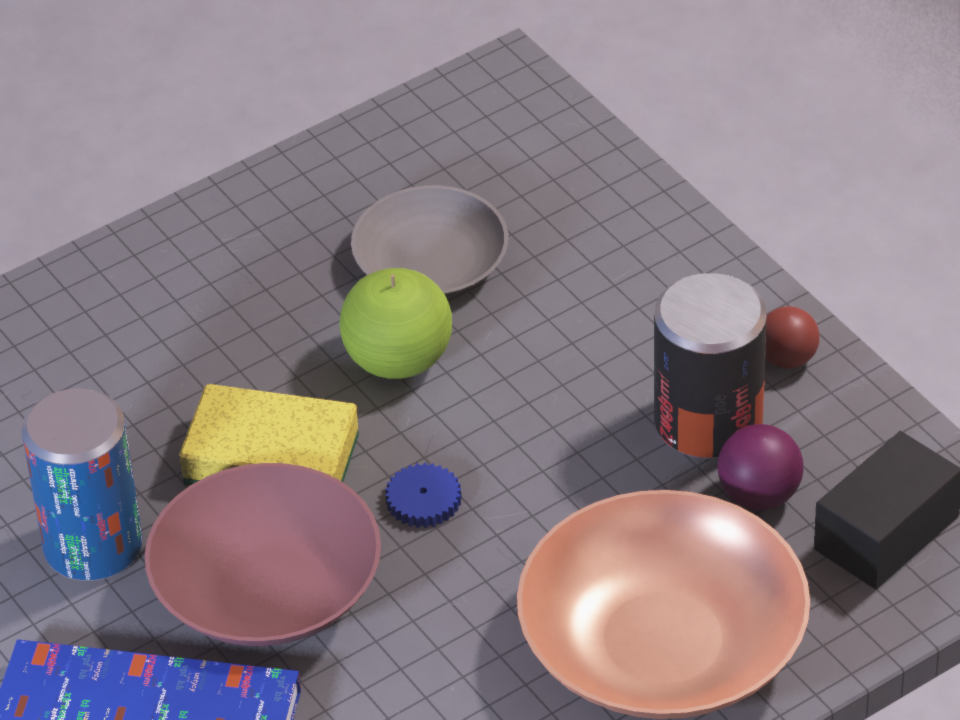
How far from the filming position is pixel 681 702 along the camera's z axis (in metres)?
2.24

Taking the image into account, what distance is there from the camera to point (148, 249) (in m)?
2.56

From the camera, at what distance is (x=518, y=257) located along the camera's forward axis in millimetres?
2541

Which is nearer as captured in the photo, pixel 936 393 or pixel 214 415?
pixel 214 415

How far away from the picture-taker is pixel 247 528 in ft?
7.73

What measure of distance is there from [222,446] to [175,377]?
107mm

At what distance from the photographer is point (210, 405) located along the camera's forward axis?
2.41m

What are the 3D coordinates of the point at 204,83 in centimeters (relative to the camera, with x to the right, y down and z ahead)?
(-29.6, -29.7, 382.4)

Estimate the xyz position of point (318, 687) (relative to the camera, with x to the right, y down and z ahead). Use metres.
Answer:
(-0.103, 0.209, 2.273)

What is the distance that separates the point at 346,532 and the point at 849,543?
32.8 cm

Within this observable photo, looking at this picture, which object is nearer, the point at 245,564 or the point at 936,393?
the point at 245,564

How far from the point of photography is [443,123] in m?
2.64

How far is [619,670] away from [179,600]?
11.35 inches

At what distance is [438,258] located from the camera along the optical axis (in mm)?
2537

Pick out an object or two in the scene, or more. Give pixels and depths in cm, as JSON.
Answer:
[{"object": "box", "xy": [887, 509], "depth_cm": 229.9}, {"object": "bowl", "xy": [663, 603], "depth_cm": 230.7}]

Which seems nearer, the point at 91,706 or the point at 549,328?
the point at 91,706

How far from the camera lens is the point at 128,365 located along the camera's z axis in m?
2.48

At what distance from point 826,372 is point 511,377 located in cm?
21.7
